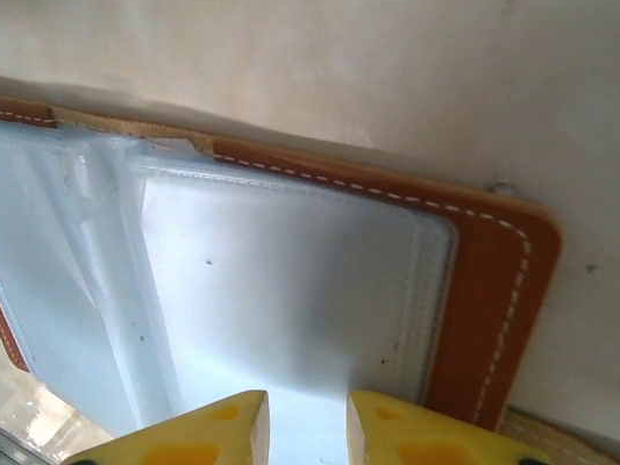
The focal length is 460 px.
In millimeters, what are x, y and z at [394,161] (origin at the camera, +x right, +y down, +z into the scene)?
(13, -11, 71)

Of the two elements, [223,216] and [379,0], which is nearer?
[379,0]

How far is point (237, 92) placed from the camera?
7.9 cm

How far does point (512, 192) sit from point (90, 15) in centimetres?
8.1

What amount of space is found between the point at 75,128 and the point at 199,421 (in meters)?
0.065

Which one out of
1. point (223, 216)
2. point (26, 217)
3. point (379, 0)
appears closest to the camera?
point (379, 0)

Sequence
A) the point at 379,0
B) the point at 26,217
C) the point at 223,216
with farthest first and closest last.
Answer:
the point at 26,217
the point at 223,216
the point at 379,0

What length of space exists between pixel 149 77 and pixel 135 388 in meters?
0.085

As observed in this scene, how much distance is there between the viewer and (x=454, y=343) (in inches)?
2.99

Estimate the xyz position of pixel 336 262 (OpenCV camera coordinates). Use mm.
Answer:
(5, 5, 79)

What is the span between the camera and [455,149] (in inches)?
2.61

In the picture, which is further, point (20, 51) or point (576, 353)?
point (20, 51)

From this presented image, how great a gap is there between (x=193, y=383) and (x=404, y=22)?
96 millimetres

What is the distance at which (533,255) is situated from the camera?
0.210 ft

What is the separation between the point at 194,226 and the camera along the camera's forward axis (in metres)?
0.089

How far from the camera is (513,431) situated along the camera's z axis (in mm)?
83

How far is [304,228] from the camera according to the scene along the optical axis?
7.8cm

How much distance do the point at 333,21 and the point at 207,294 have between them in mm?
59

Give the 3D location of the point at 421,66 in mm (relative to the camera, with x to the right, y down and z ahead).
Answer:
(15, -23, 63)

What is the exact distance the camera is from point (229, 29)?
7.4 cm

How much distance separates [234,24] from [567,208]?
5.7cm

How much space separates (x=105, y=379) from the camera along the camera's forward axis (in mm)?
133

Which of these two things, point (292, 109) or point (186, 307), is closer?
point (292, 109)
